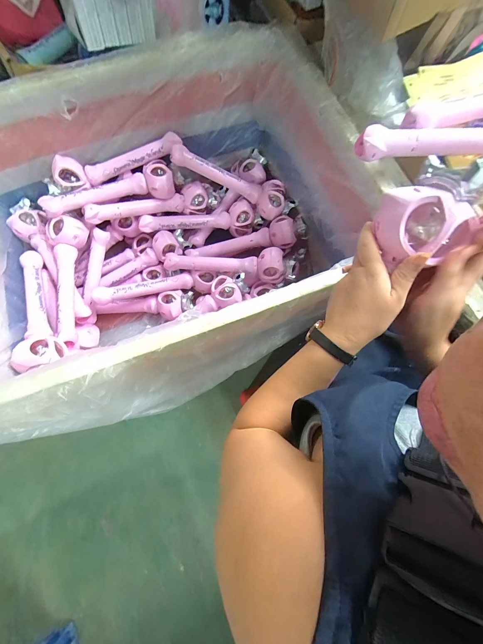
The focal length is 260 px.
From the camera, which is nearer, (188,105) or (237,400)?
(188,105)

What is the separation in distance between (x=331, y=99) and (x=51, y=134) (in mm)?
620

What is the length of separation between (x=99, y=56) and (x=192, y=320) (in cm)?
61.7

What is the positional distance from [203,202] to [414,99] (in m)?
0.531

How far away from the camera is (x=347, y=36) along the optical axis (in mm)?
453

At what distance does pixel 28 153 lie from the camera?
623 millimetres

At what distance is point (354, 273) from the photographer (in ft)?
0.992

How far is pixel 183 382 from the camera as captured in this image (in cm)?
54.8

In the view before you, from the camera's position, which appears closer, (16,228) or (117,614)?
(16,228)

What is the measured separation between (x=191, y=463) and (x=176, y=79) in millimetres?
1162

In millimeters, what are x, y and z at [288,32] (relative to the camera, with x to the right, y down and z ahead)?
(102, -624, 568)

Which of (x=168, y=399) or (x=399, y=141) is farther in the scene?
(x=168, y=399)

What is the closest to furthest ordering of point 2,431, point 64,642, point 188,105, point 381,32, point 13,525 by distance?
point 2,431
point 381,32
point 188,105
point 64,642
point 13,525

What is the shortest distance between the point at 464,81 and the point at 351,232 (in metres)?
0.348

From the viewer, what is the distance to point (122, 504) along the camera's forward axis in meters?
0.929

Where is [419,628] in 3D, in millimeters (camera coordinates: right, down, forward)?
(60, 104, 89)

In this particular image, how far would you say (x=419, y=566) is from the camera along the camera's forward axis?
101mm

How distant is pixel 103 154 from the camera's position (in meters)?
0.680

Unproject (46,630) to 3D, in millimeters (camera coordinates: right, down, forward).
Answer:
(-605, 957, 817)

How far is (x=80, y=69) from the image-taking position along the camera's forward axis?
52.4 centimetres

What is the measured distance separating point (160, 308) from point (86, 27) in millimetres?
581

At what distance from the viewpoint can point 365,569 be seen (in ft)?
0.342

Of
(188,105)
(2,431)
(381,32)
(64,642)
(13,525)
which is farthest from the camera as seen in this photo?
(13,525)
